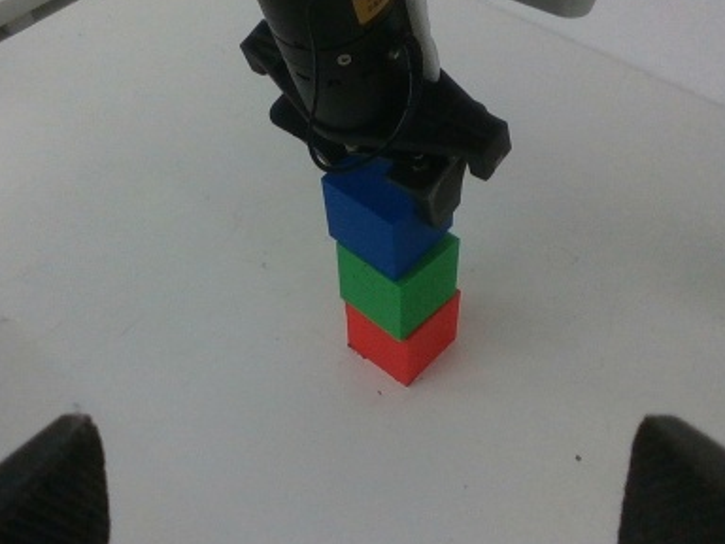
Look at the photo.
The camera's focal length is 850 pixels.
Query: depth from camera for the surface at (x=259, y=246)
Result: 60.9 cm
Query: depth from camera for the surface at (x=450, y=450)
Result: 50.7 cm
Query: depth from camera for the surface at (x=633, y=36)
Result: 72.0 cm
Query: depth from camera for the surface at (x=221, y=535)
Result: 47.0 cm
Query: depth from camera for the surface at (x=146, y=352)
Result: 54.8 cm
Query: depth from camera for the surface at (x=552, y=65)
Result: 75.4 cm
